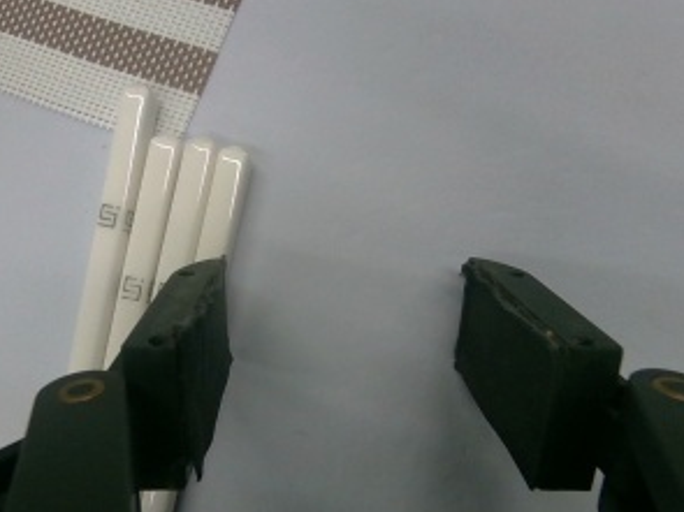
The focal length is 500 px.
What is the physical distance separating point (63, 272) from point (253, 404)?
0.054 metres

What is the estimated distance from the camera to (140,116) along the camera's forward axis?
11.5 centimetres

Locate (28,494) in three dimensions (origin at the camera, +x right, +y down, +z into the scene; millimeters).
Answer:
(-31, 23, 46)

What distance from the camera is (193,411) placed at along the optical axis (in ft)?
0.225

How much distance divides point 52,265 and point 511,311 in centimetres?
10.0

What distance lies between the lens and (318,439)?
0.108 metres

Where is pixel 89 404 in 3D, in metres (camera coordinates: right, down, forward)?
(-0.031, 0.018, 0.059)

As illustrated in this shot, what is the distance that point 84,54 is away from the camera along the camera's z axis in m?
0.120

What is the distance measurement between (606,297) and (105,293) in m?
0.108

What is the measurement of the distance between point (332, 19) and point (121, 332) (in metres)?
0.087

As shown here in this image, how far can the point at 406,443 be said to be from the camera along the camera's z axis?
10.7 centimetres

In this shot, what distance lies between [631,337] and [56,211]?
0.131 meters

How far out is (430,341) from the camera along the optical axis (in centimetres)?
11.0

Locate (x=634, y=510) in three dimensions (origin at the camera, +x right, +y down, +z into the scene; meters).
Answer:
(0.036, 0.032, 0.065)

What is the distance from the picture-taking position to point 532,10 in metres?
0.120

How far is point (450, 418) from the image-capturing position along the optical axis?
0.108 m

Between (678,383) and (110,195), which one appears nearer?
(678,383)

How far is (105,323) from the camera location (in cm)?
10.7

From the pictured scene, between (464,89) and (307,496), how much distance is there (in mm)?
97

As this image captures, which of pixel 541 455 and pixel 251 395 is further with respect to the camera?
pixel 251 395

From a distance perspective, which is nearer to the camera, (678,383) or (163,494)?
(678,383)
